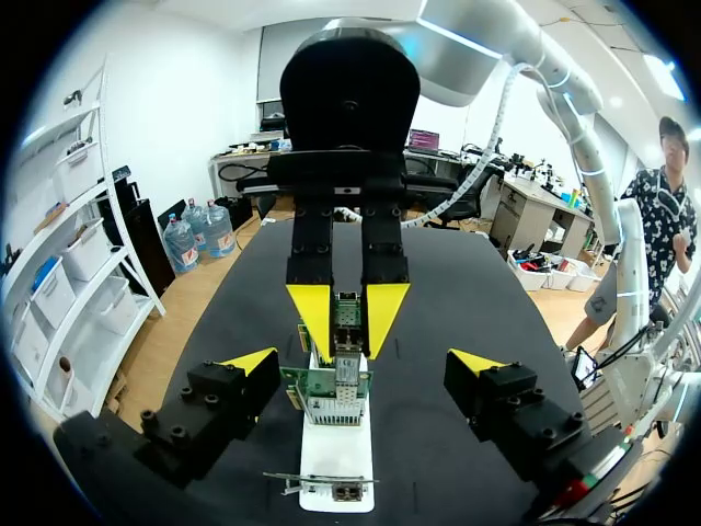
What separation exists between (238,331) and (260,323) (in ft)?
0.133

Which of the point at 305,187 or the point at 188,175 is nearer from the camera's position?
the point at 305,187

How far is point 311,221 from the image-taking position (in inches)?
5.19

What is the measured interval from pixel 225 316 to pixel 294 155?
34.0 cm

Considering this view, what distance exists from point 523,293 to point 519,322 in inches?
4.28

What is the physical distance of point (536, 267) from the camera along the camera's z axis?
153.3 cm

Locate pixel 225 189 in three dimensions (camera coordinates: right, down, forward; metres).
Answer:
(-1.765, -1.023, 2.487)

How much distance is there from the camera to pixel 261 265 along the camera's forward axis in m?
0.472

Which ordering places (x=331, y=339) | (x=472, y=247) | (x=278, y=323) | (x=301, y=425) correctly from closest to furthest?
1. (x=331, y=339)
2. (x=301, y=425)
3. (x=278, y=323)
4. (x=472, y=247)

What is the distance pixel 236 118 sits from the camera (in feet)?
7.340

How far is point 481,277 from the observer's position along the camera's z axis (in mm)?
483

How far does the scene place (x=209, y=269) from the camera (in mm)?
1607

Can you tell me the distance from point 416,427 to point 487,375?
0.232 metres

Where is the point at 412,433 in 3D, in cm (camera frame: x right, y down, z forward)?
(6.3, 20.3, 22.5)

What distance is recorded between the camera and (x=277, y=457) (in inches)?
7.35

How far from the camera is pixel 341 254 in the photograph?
0.524 metres

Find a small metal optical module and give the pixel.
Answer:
(347, 316)

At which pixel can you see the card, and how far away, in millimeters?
(326, 385), 158 millimeters
